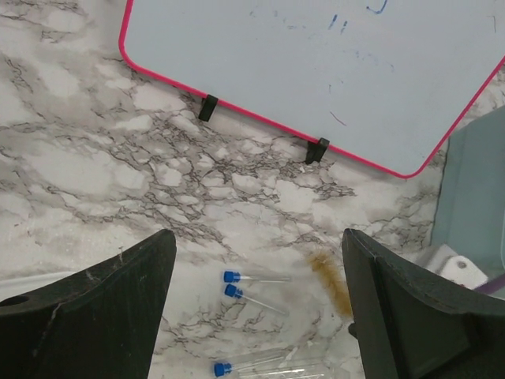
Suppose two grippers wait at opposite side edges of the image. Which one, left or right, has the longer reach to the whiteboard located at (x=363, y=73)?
left
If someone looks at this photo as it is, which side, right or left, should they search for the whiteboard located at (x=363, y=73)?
right
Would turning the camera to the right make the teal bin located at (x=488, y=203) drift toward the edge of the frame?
no
